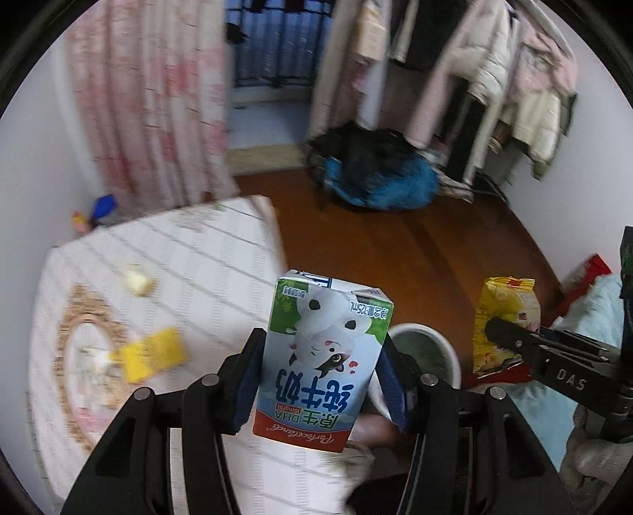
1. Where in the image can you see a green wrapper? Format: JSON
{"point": null}
